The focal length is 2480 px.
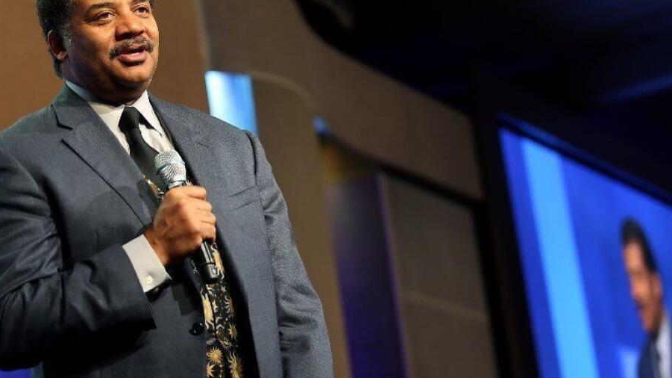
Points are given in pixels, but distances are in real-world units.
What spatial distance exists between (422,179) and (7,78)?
506 cm

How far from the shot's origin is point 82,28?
3705 millimetres

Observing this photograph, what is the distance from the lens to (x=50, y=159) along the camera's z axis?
3.52m

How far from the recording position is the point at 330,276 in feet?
31.3

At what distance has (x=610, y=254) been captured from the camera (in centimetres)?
1293

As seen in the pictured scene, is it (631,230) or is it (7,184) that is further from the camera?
(631,230)

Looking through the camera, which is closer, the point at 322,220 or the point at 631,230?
the point at 322,220

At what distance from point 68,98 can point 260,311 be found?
464mm

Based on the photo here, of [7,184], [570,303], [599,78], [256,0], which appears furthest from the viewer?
[599,78]

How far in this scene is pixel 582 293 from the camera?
1224cm

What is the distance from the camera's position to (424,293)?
11585 mm

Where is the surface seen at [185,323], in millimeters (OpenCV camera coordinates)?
(-207, 185, 3419)

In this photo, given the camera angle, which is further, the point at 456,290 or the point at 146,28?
the point at 456,290

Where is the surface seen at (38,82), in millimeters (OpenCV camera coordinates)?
(-886, -316, 7399)

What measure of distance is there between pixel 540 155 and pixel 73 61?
29.7ft

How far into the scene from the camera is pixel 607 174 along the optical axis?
45.2ft

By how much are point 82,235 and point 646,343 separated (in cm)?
978

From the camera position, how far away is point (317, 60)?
10.6 meters

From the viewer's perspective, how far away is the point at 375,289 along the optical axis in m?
11.1

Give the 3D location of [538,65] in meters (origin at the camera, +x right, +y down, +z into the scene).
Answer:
(1.26, -0.77, 15.52)

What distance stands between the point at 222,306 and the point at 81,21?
49cm

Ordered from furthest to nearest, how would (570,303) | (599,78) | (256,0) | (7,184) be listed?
(599,78)
(570,303)
(256,0)
(7,184)

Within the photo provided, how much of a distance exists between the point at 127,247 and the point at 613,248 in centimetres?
985
